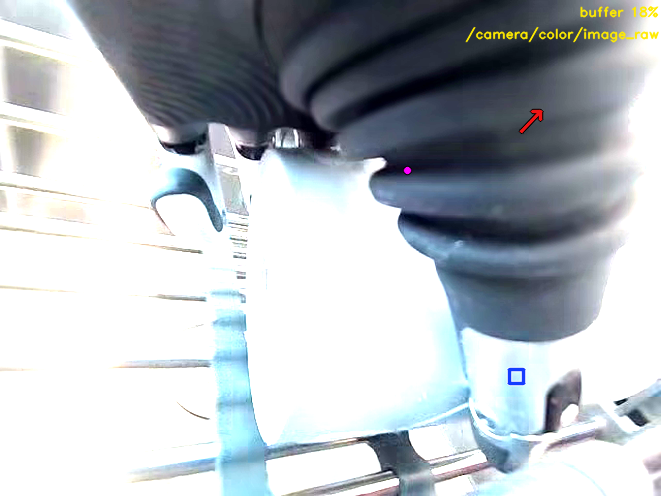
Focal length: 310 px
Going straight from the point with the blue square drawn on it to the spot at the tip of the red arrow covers fifty-seven millimetres.
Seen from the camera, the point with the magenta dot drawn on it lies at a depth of sixty-three millimetres.
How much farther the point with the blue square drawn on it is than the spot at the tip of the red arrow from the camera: twenty-six millimetres.
